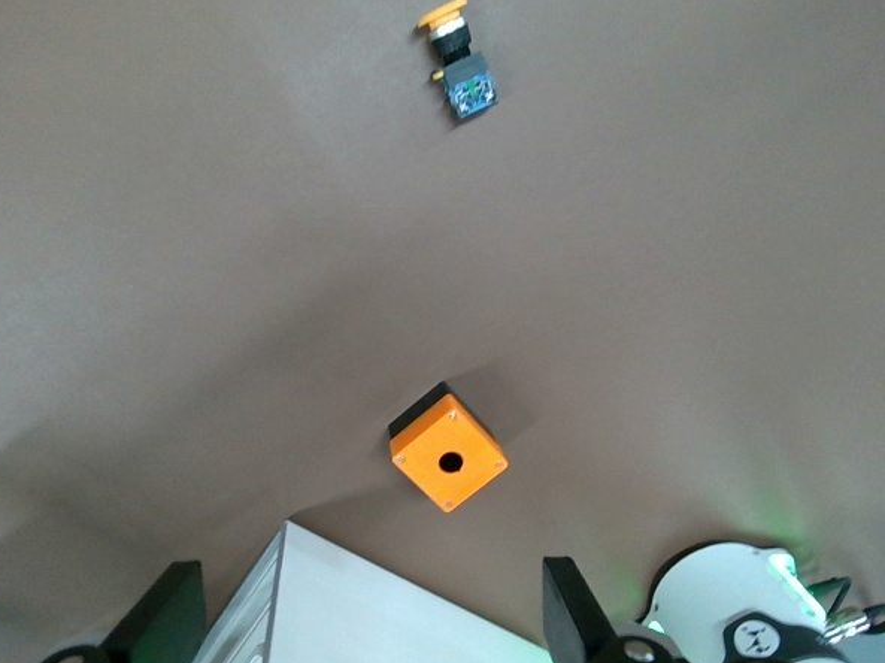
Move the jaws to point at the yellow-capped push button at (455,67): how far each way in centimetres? Right: 4.7 centimetres, up: 24.3 centimetres.
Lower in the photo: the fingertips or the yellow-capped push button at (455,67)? The fingertips.
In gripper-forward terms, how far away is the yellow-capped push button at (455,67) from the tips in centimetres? 28.9 centimetres.
